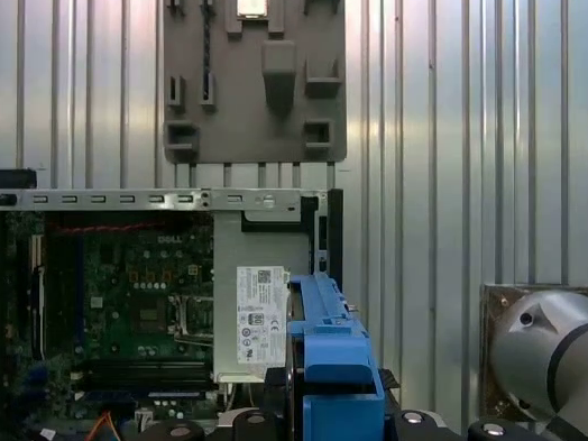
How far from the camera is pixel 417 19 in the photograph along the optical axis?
1.702 feet

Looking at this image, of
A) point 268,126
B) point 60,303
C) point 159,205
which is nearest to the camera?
point 159,205

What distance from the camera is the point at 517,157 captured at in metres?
0.522

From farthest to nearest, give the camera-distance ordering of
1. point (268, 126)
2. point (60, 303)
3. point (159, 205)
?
point (268, 126), point (60, 303), point (159, 205)

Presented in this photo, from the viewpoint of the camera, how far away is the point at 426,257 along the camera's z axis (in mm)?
518

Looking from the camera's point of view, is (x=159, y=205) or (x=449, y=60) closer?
(x=159, y=205)

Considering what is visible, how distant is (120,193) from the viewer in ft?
1.112

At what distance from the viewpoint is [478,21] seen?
0.520m

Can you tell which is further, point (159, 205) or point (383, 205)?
point (383, 205)

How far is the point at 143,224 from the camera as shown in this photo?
13.88 inches

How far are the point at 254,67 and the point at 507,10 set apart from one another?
0.309 m

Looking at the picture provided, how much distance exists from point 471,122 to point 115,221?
1.329 ft

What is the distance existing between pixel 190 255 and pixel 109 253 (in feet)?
0.294

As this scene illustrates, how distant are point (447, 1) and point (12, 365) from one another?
2.118 ft

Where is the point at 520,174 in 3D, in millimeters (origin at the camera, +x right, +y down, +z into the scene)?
(267, -54, 520)

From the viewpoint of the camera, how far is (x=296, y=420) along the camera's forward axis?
12.7 centimetres

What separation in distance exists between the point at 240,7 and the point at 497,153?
0.342 meters

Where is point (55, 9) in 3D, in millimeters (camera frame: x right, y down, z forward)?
(-277, -245, 512)

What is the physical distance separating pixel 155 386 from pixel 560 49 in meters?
0.608

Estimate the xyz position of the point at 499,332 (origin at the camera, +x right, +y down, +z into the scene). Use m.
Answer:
(0.234, 0.127, 0.501)

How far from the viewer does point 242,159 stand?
50.8 centimetres

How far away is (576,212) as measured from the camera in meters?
0.521
